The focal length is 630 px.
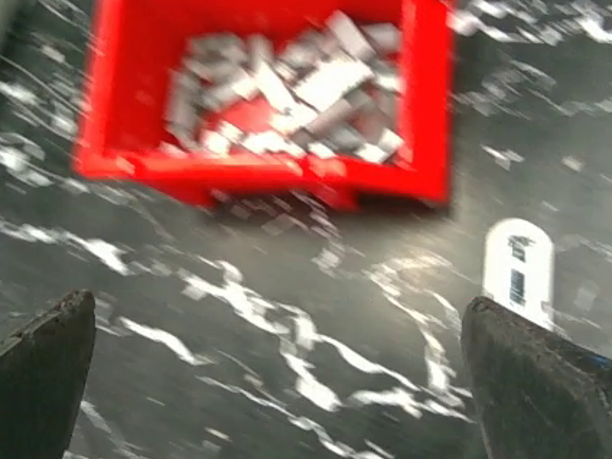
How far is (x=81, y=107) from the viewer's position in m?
0.421

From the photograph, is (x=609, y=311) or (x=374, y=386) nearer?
(x=609, y=311)

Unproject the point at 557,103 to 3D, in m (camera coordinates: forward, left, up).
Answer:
(0.329, -0.131, 0.066)

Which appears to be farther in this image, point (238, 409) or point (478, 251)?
point (238, 409)

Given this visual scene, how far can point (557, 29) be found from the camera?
0.335 m

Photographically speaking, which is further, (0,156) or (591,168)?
(0,156)

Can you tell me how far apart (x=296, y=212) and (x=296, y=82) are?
7.7 cm

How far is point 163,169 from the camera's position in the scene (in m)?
0.301

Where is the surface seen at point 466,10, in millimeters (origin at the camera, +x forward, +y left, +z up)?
(351, -90, 122)

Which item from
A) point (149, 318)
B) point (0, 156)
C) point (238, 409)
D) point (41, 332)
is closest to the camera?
point (41, 332)

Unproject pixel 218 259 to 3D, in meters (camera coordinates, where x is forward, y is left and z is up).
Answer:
(0.371, 0.052, -0.018)

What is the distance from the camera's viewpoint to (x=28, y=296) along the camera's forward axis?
0.408m

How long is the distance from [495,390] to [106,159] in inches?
9.51

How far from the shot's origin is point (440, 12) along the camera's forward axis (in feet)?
1.050

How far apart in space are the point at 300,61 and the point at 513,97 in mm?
120

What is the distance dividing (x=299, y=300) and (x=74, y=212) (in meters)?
0.168

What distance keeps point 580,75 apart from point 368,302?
162mm

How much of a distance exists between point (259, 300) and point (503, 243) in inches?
5.39

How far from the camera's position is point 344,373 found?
33.7cm

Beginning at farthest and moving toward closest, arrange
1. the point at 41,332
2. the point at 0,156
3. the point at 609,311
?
the point at 0,156, the point at 609,311, the point at 41,332

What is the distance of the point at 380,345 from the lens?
33.4 cm

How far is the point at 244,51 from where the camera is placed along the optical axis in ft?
1.253

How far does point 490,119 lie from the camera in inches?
13.28
